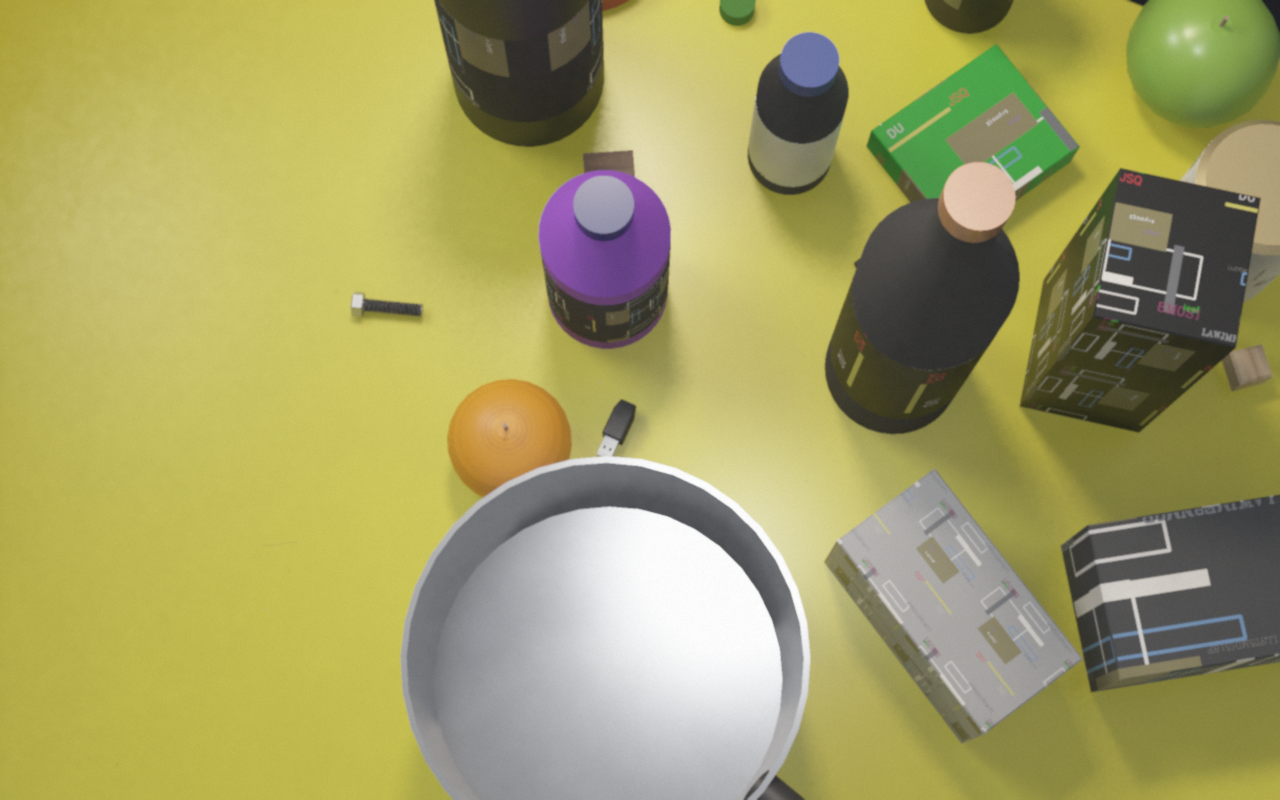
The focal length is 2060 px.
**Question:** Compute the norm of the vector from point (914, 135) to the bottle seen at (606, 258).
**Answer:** 8.8in or so.

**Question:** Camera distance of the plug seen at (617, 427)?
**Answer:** Depth: 44.7in.

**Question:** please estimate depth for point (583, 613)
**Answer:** 44.1in, roughly.

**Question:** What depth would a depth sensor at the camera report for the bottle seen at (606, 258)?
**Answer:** It's about 40.9in away.

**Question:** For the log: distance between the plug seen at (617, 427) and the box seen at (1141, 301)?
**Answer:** 12.0in or so.

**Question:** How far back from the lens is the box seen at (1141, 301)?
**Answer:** About 38.1in from the camera.

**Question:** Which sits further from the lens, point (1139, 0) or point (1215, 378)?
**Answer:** Looks like point (1139, 0).

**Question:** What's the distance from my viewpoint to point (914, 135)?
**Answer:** Roughly 45.6in from the viewpoint.

